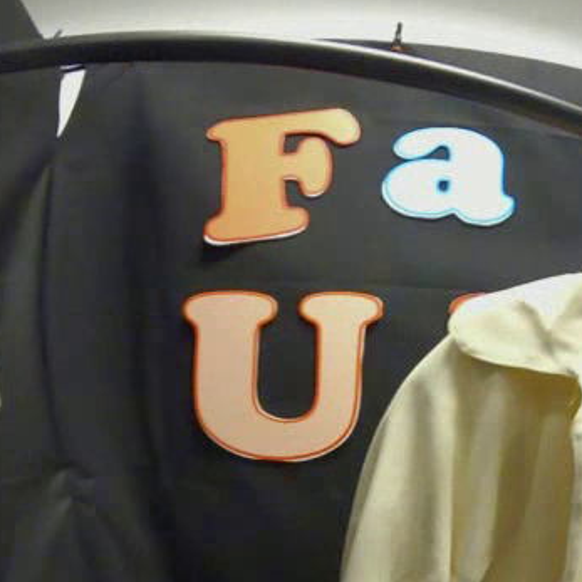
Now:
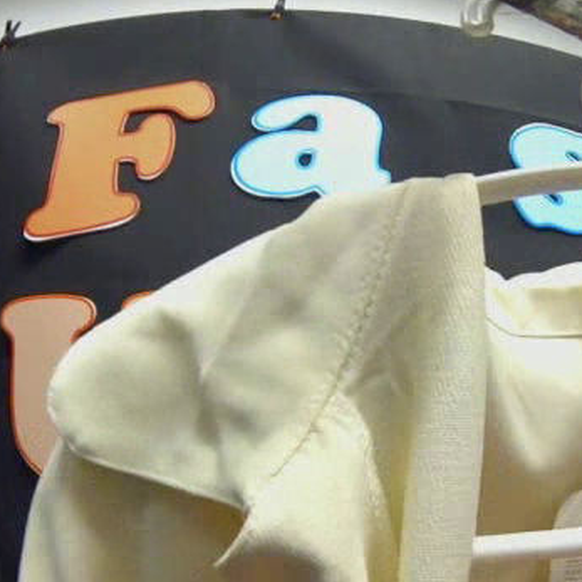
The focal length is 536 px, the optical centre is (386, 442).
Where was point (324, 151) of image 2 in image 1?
[458, 178]
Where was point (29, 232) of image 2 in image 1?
[210, 236]
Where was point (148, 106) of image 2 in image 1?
[301, 130]
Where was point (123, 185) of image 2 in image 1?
[291, 200]
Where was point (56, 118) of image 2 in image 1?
[216, 134]
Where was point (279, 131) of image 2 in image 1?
[418, 159]
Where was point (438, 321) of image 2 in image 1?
out of view
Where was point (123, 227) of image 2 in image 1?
[295, 236]
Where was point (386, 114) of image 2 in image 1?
[505, 147]
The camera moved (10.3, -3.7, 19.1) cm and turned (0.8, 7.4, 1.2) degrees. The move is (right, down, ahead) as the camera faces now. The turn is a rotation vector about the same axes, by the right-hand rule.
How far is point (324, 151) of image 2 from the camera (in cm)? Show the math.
Same point in image 1: (458, 178)
Lens distortion: too large to triangulate
Estimated depth ~ 71.7 cm
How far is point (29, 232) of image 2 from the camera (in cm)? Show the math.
Same point in image 1: (210, 236)
Lens distortion: too large to triangulate
Estimated depth ~ 62.7 cm
